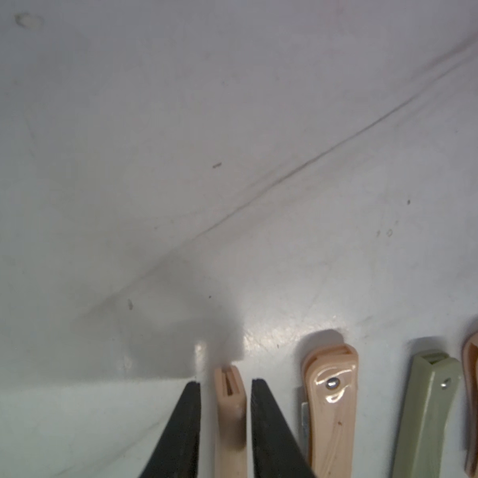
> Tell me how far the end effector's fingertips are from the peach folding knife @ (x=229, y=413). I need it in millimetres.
16 mm
